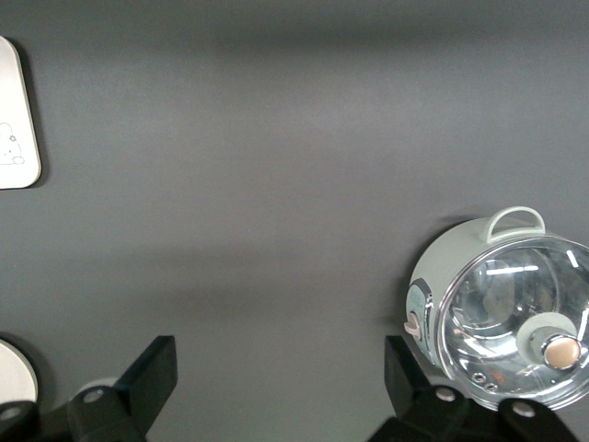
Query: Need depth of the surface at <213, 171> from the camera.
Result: The depth is 54.6 centimetres.
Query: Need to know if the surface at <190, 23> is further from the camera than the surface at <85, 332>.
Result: no
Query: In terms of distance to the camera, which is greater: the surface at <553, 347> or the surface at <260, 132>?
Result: The farther one is the surface at <260, 132>.
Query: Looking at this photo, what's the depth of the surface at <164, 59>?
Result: The surface at <164, 59> sits about 51.6 centimetres away.
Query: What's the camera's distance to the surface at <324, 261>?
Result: Estimated at 57.3 centimetres.
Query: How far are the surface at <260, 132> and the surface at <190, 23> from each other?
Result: roughly 18.2 centimetres
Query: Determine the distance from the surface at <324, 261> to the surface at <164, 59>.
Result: I get 38.7 centimetres.
